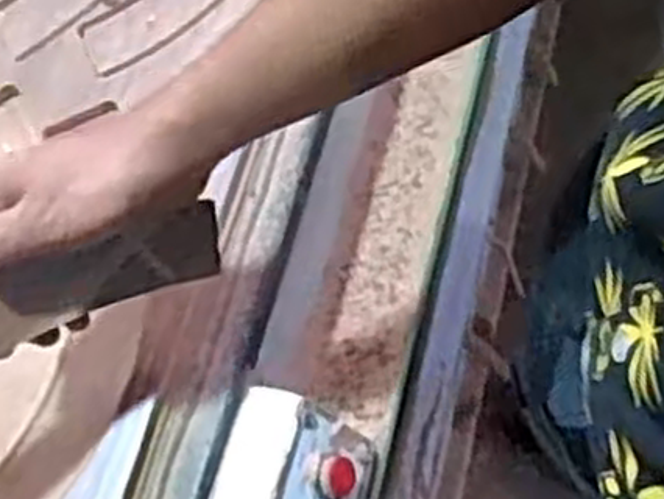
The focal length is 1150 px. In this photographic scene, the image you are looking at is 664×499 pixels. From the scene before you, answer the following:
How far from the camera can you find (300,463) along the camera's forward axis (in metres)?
0.72

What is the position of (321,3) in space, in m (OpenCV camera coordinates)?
(-0.005, -0.118, 0.550)

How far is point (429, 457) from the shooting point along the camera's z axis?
42.01 inches

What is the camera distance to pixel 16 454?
70.8cm

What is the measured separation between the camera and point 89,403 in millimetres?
711

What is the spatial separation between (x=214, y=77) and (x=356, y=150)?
1.211 feet

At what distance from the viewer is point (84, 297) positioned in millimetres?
632

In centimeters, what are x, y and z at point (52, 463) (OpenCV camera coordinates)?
(-16.4, 12.6, 69.8)

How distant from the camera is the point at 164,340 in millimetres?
724

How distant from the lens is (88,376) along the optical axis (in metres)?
0.72

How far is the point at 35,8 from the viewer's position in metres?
0.86

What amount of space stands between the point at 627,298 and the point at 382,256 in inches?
15.98

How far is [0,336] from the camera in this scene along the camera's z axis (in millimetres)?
615

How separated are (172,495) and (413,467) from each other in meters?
0.38

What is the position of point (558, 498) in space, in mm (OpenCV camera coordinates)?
(298, 325, 1512)
